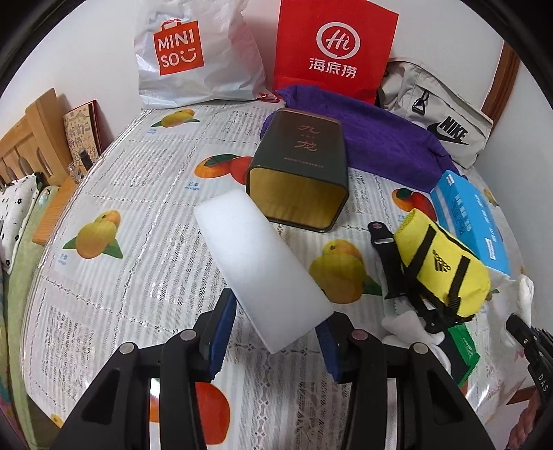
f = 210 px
The dark tin near (300,177) stays put; to reach it, must the white foam block near (255,266) move farther from the camera or closer to it? -> Farther.
Compared to the dark tin near (300,177), which way vertically is the yellow pouch in the image, down or up? -> Down.
Compared to the yellow pouch, does the white foam block near (255,266) lie to the left or the right in this wrist-camera image? -> Left.
Would the robot find the white foam block near (255,266) too wide for its fingers, which open to 0.05 metres? -> No.
With the yellow pouch as the reference, is the dark tin near (300,177) to its left or right in the image? -> Left.
Would getting the white foam block near (255,266) to the yellow pouch involve moving it closer to the camera or farther from the camera? -> Farther.
